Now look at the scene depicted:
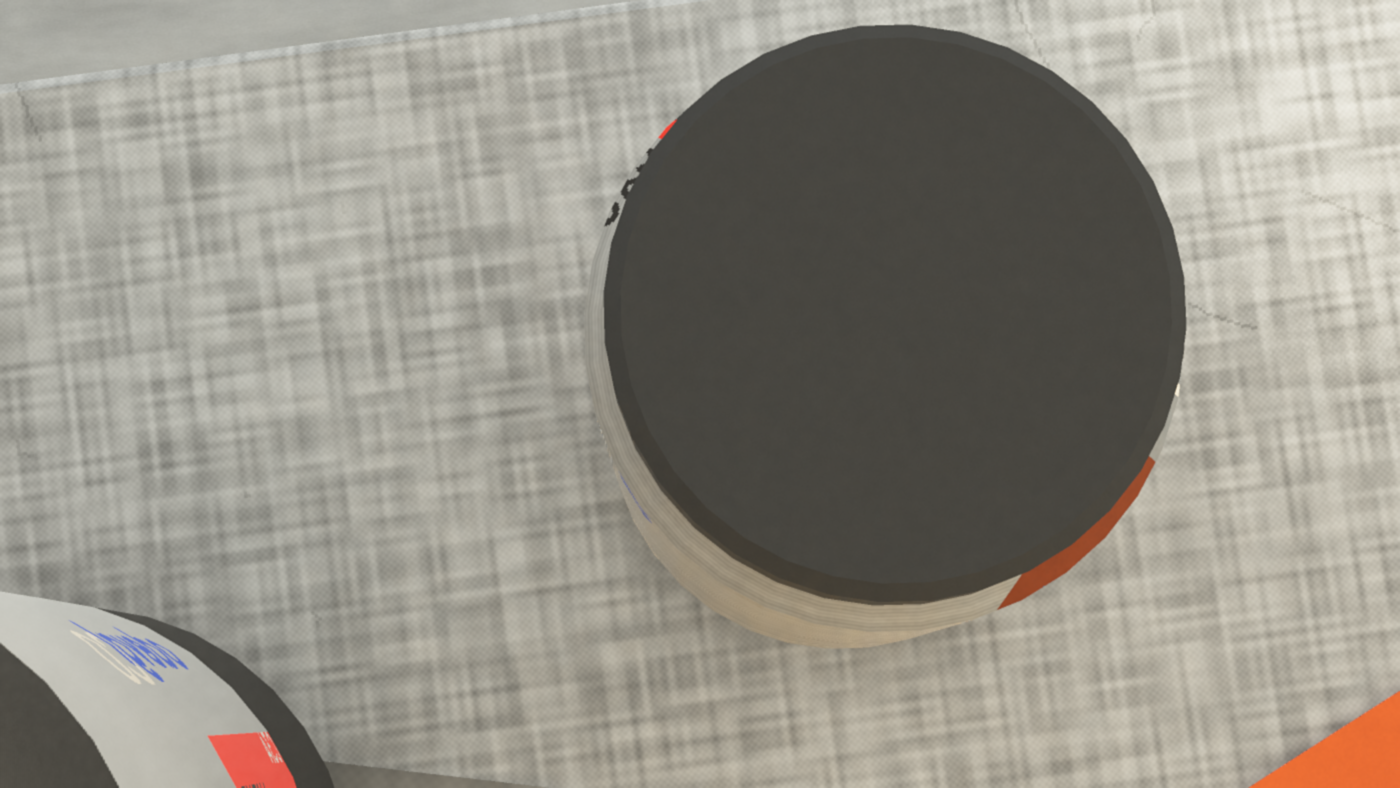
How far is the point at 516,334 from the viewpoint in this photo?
0.445m

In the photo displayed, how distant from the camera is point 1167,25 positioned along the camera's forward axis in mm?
450

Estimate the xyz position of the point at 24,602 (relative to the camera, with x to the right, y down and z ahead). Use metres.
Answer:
(-0.082, 0.025, 0.342)

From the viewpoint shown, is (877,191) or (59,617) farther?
(59,617)

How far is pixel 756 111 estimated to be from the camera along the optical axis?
318 millimetres

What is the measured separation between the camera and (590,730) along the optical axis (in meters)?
0.438

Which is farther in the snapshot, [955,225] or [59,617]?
[59,617]

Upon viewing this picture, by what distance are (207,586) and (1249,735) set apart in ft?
0.540

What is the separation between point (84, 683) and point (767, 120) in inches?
3.85

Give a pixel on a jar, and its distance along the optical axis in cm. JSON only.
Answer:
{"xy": [883, 335], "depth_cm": 31.6}

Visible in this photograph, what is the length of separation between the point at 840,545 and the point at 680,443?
21 millimetres

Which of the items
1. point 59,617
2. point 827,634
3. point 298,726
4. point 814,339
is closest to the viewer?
point 814,339

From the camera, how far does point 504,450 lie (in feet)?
1.452

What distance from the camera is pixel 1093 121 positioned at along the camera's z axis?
318 millimetres

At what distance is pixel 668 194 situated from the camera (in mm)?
317

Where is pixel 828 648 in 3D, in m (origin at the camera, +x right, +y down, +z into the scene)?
(0.020, 0.039, 0.432)

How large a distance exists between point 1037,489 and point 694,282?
4.5 cm

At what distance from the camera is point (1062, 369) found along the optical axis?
1.034ft
